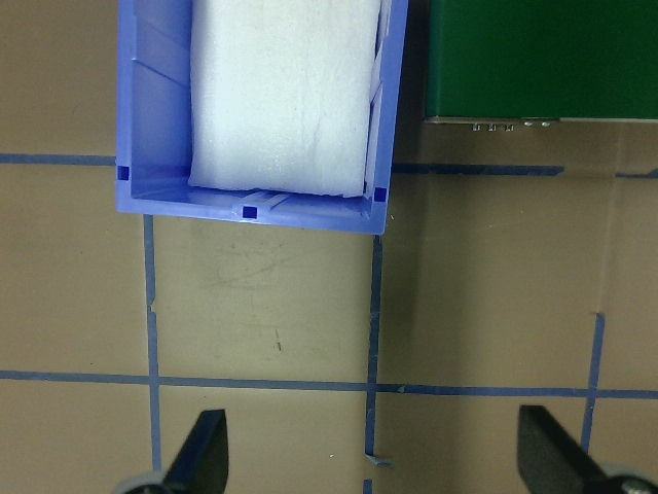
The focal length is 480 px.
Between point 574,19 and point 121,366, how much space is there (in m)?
0.553

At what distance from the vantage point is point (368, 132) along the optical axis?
44.3 cm

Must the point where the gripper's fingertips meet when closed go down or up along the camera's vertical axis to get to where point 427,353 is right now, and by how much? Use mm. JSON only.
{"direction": "down", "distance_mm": 56}

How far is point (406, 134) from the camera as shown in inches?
18.77

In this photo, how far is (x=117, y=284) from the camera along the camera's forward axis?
510 mm

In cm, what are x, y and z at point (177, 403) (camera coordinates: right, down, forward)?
(-17.2, 17.3, 53.2)

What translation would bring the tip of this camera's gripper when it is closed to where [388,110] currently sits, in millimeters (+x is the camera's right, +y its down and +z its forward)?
(28, -156, 178)

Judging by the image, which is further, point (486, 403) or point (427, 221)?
point (486, 403)

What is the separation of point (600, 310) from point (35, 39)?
2.098 feet

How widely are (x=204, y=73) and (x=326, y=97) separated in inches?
4.50

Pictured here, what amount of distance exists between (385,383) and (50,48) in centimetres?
48.5

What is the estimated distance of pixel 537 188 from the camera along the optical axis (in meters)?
0.484

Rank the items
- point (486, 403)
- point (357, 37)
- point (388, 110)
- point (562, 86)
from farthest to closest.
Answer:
point (486, 403), point (357, 37), point (562, 86), point (388, 110)

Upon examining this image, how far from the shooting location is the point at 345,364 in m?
0.520

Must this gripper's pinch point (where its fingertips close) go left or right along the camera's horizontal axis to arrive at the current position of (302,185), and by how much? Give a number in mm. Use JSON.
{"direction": "left", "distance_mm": 40}

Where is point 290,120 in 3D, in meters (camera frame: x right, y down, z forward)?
(-0.039, -0.119, 0.444)

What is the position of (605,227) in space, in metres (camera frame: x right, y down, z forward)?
(0.281, -0.021, 0.489)

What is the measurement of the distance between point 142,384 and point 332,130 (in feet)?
1.136

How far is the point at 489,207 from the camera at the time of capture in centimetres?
48.8

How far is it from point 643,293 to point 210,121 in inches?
18.68

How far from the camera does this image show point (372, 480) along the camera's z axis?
0.543 m

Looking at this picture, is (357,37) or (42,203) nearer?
(357,37)

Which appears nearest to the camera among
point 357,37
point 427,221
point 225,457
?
point 225,457

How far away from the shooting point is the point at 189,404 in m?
0.532

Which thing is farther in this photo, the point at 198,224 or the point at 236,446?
the point at 236,446

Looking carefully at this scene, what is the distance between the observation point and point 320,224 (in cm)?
35.2

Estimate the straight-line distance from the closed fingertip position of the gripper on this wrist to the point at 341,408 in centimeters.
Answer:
38.8
